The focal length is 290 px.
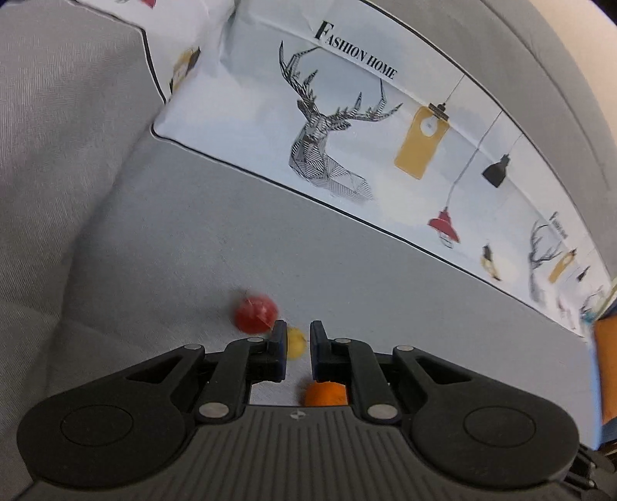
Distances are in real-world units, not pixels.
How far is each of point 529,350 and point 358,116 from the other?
0.532m

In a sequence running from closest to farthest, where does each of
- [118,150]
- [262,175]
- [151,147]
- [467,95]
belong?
[118,150] → [151,147] → [262,175] → [467,95]

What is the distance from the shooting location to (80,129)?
129 millimetres

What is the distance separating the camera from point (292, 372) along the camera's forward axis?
0.225 m

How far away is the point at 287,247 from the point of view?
281mm

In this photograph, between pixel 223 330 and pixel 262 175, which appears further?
pixel 262 175

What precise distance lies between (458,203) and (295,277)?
351 millimetres

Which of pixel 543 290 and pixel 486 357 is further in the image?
pixel 543 290

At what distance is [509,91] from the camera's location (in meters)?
0.317

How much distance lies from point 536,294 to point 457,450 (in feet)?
2.421

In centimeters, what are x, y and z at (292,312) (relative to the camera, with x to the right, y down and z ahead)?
(-0.7, 4.7, 25.0)

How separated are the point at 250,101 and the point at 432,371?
370mm

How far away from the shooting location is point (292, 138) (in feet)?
1.165

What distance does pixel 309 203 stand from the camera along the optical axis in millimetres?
323

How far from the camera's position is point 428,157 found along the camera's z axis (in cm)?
40.5

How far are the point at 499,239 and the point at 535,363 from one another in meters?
0.275

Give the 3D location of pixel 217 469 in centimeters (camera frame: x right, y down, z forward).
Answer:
(-1.6, 4.0, 4.2)

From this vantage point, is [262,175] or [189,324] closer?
[189,324]

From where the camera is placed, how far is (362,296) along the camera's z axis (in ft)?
0.967

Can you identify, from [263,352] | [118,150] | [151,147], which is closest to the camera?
[263,352]

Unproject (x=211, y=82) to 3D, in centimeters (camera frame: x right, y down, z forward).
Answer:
(-11.7, -22.9, 31.4)

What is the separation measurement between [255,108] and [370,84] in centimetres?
16.3

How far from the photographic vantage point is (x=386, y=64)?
32.1 centimetres
